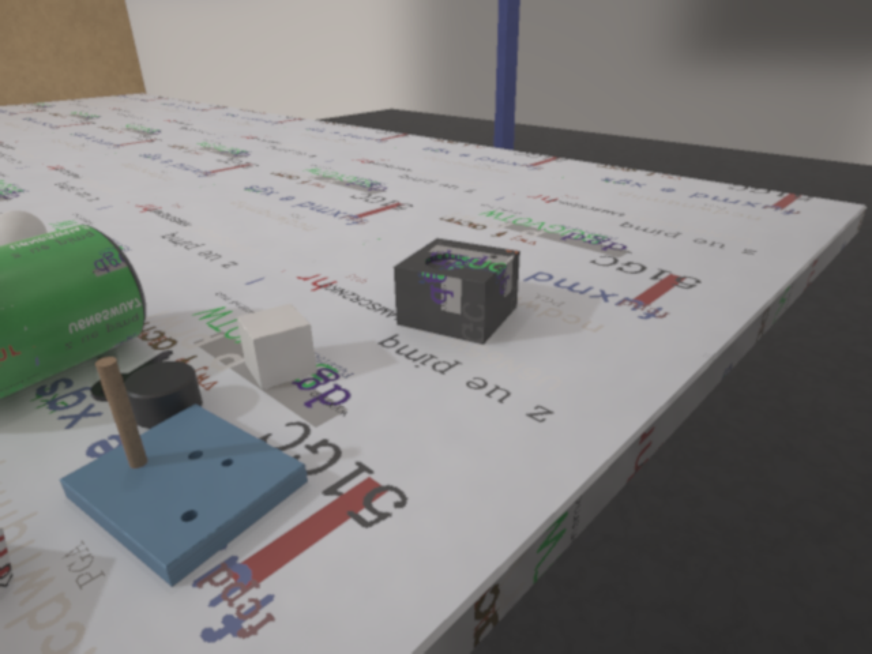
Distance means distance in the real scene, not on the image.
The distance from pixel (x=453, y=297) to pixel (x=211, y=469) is 16.8 cm.
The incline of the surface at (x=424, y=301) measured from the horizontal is 90°.
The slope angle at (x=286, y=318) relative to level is 0°.
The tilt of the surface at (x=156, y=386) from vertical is 90°.
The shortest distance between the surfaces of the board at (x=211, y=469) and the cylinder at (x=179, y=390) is 0.4 cm.
